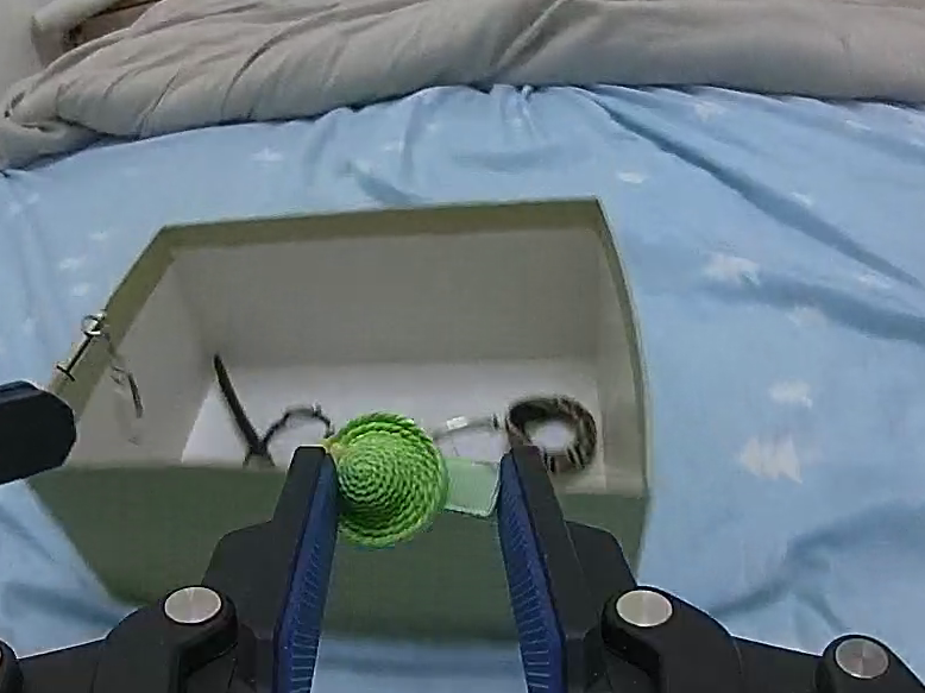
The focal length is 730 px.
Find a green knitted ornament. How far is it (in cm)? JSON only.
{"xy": [390, 476], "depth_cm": 12.1}
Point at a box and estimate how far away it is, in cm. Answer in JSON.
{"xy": [429, 315], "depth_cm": 40.6}
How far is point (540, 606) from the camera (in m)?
0.081
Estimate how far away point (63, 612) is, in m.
0.307
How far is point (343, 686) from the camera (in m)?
0.272
